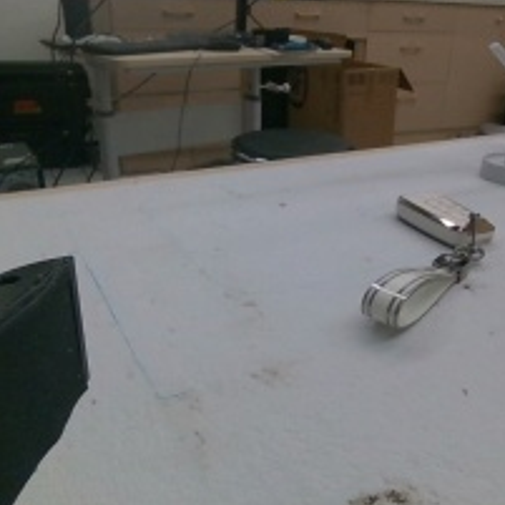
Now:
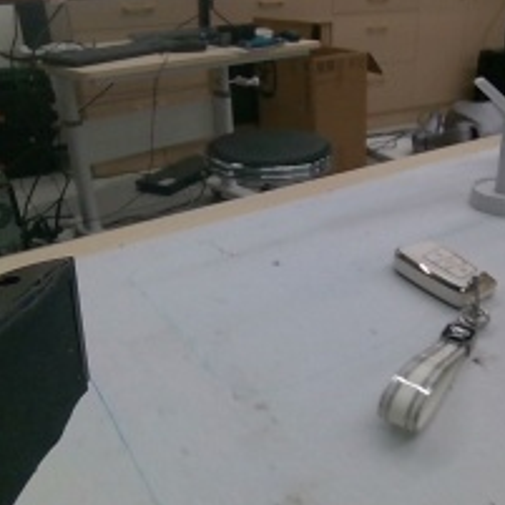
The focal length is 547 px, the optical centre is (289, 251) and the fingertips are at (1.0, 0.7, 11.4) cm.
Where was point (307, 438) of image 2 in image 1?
[291, 329]
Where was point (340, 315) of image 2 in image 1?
[337, 245]
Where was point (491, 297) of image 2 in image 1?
[488, 242]
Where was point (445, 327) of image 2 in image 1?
[437, 257]
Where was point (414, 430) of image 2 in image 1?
[395, 327]
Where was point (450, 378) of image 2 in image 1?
[437, 296]
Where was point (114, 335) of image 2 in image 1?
[118, 245]
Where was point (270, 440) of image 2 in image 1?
[254, 328]
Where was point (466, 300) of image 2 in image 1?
[462, 240]
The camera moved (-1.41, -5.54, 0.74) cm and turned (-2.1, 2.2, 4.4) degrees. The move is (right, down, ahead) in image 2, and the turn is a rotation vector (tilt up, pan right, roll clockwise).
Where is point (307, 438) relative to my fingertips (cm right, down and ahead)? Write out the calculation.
In image 1: (291, 329)
Lens distortion: small
Corrected for the turn = (291, 329) rotated by (2.1, -2.2, -4.4) degrees = (275, 309)
Shift in y = 309 - 438 = -129 px
Pixels from centre = 309 - 251 = 58 px
Depth = (focal length × move down - pixels from centre × move ahead) / shift = (547 × (-5.54) - 58 × 0.74) / (-129) = (-3030.38 - 42.92) / (-129) = -3073.3 / (-129) = 23.8 cm
Right of the camera = (x - centre x) × depth / focal length = (307 - 289) × 23.8 / 547 = 0.8 cm
Down from the camera = (y - centre y) × depth / focal length = (438 - 251) × 23.8 / 547 = 8.1 cm
Offset = (right, down, depth) - fingertips = (0.8, 8.1, 23.8) - (1.0, 0.7, 11.4) = (-0.2, 7.4, 12.4) cm
Would the fingertips close on that exact spot? no
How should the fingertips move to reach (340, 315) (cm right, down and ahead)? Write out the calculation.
In image 1: (337, 245)
Lens distortion: small
Corrected for the turn = (337, 245) rotated by (2.1, -2.2, -4.4) degrees = (315, 222)
Shift in y = 222 - 315 = -93 px
Pixels from centre = 222 - 251 = -29 px
Depth = (focal length × move down - pixels from centre × move ahead) / shift = (547 × (-5.54) - (-29) × 0.74) / (-93) = (-3030.38 - (-21.46)) / (-93) = -3008.92 / (-93) = 32.4 cm
Right of the camera = (x - centre x) × depth / focal length = (340 - 289) × 32.4 / 547 = 3.0 cm
Down from the camera = (y - centre y) × depth / focal length = (315 - 251) × 32.4 / 547 = 3.8 cm
Offset = (right, down, depth) - fingertips = (3.0, 3.8, 32.4) - (1.0, 0.7, 11.4) = (2.0, 3.1, 21.0) cm
Would the fingertips close on that exact spot? no
